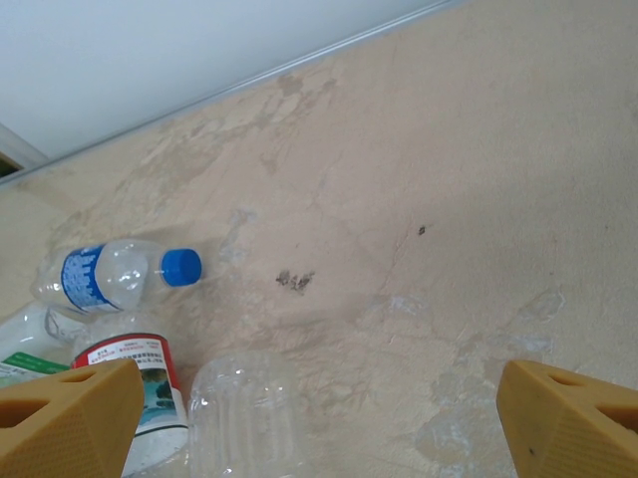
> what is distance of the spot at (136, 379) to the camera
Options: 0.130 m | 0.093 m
0.093 m
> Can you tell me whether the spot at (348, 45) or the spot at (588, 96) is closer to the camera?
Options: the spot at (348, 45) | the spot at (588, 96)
the spot at (588, 96)
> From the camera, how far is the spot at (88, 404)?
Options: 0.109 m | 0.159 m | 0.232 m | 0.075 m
0.075 m
